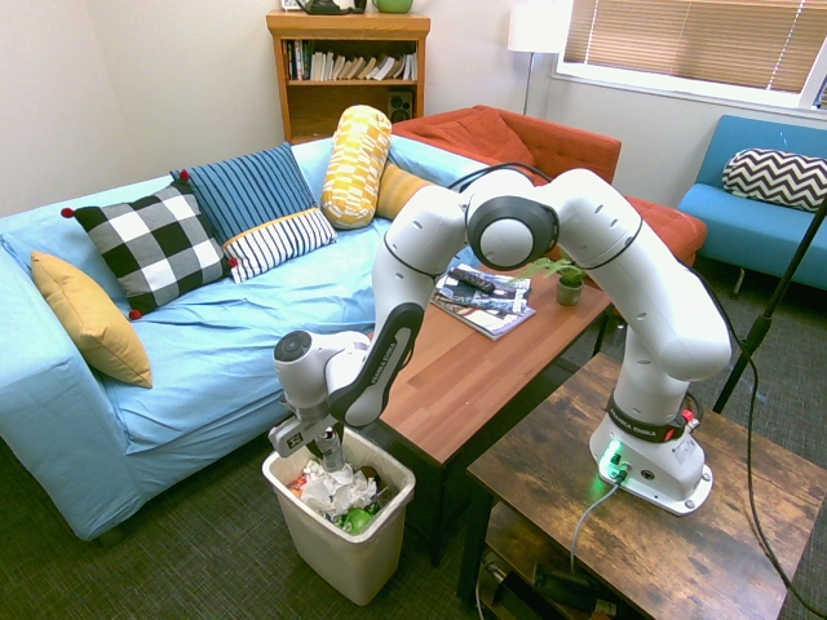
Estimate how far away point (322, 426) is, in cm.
103.1
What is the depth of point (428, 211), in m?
0.738
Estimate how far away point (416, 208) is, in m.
0.750
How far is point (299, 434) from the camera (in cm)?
99.9
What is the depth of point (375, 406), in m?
0.855
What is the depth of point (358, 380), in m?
0.833
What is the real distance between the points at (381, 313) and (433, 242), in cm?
13.9
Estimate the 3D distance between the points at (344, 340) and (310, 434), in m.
0.231
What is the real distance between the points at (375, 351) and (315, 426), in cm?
29.9
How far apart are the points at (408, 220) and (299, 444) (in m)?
0.519
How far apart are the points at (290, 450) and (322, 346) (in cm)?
24.9
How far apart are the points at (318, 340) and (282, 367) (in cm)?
7.6
